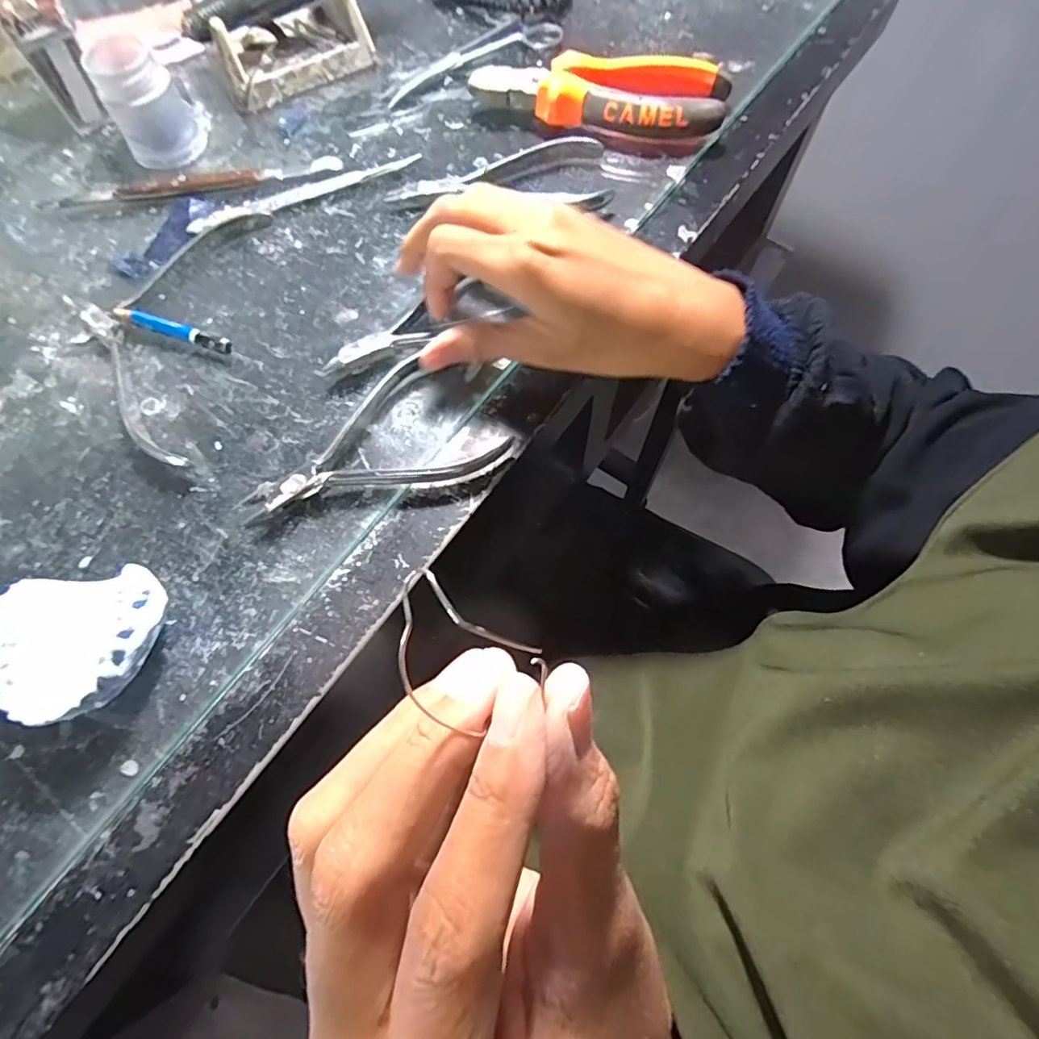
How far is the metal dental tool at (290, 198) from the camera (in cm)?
32.5
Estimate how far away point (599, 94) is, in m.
0.325
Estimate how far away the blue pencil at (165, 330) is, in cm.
28.3
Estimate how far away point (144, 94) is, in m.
0.304
